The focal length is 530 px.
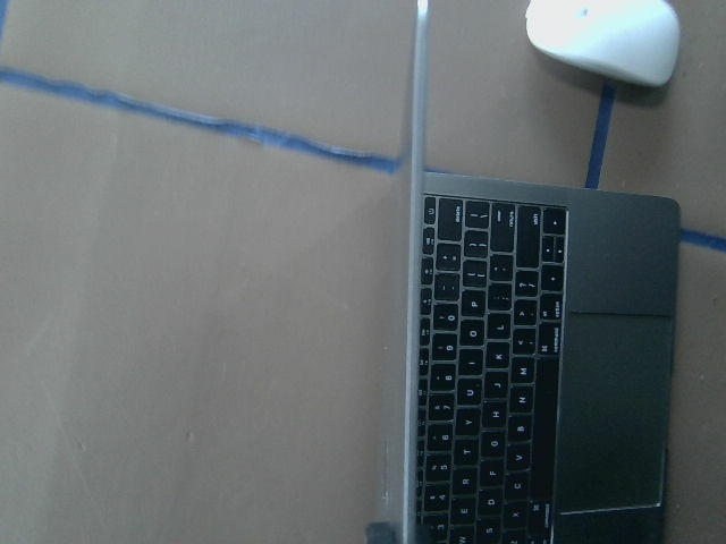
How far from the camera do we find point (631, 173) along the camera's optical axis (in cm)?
37.5

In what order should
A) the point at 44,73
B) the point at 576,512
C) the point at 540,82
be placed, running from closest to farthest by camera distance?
the point at 44,73 → the point at 576,512 → the point at 540,82

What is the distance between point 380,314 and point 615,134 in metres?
0.210

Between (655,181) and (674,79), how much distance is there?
7.6cm

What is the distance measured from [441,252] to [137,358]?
201 millimetres

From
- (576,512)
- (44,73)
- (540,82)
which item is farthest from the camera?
(540,82)

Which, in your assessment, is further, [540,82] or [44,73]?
[540,82]

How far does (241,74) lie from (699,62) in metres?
0.327

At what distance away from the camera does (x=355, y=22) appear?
0.347 m

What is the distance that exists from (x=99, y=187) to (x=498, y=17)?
285 mm

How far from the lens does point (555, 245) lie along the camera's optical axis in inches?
13.51

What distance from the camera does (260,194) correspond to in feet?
1.114

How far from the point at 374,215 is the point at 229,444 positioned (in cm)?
17.5

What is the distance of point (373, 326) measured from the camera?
35.0 centimetres

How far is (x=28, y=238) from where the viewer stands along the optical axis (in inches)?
12.61

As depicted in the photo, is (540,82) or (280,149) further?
(540,82)

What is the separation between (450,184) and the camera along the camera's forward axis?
0.332m

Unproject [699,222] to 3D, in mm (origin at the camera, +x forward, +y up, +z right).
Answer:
(382, 38, 243)

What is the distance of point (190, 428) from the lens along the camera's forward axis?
1.096 feet

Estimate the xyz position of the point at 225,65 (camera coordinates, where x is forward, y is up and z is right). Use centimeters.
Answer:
(33.6, 13.4, -8.8)

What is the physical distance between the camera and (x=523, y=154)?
0.363 m

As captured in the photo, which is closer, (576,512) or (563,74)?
(576,512)

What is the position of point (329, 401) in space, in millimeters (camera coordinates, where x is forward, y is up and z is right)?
(346, -83, -22)
